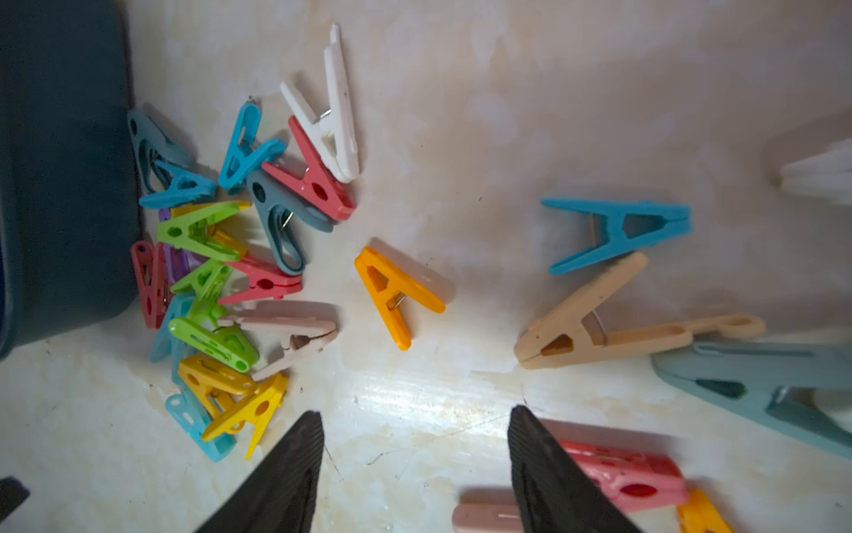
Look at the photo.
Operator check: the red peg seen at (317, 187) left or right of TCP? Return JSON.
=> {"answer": "left"}
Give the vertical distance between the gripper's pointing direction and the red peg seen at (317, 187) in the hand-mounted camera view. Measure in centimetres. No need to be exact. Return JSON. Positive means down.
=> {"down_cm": -5}
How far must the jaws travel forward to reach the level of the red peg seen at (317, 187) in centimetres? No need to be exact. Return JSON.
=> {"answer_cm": 9}
